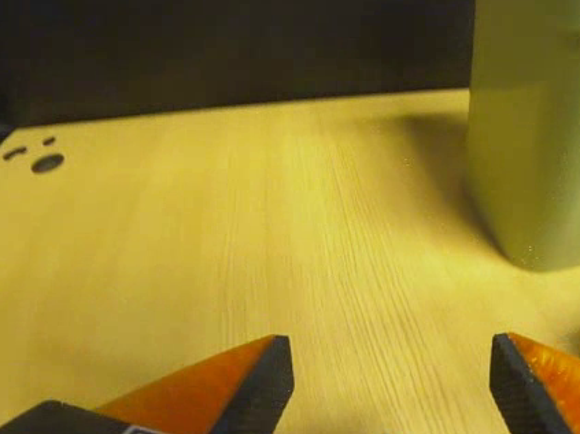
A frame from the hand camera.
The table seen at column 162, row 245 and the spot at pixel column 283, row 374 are 29.6 cm apart.
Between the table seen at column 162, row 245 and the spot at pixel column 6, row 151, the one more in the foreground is the table seen at column 162, row 245.
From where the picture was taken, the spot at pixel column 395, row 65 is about 57.3 cm away.
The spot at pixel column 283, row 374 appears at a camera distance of 14.5 cm.
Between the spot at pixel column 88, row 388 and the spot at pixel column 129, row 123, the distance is 47.4 cm.
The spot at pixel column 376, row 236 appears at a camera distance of 40.0 cm.
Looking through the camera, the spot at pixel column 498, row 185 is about 36.2 cm away.
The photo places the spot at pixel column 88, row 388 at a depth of 28.5 cm.
